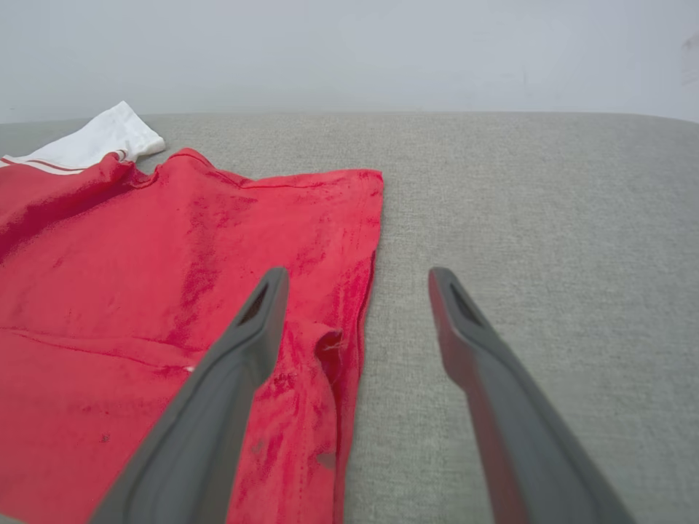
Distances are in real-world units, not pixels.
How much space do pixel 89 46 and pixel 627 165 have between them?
0.74 m

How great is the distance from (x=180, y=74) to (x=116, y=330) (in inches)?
20.04

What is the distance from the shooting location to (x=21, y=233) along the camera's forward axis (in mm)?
248

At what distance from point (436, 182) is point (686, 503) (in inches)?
8.65

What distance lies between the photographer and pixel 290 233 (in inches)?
9.27

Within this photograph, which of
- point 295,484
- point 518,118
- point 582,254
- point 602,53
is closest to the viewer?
point 295,484

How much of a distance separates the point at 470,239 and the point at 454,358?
0.515 feet

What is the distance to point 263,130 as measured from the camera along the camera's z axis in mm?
356

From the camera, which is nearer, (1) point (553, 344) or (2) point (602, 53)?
(1) point (553, 344)

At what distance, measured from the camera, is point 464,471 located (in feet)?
0.48

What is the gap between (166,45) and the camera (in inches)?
20.66

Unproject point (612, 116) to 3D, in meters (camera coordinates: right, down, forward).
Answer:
(0.261, -0.145, 0.339)

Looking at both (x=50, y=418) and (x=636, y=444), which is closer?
(x=636, y=444)

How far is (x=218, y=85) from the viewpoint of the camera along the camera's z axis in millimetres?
559

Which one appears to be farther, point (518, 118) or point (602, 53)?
point (602, 53)

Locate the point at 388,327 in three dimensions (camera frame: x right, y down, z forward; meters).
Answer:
(0.021, 0.034, 0.188)

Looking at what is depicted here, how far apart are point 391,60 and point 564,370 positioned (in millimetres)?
467

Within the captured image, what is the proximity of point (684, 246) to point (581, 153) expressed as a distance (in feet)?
0.36

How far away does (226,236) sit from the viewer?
0.780 feet

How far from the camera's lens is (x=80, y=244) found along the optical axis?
0.814 ft

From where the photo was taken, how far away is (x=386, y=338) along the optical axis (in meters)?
0.18

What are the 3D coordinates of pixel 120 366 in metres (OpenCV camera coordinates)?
(-0.119, 0.054, 0.183)

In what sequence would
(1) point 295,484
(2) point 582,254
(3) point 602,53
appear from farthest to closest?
(3) point 602,53 > (2) point 582,254 > (1) point 295,484
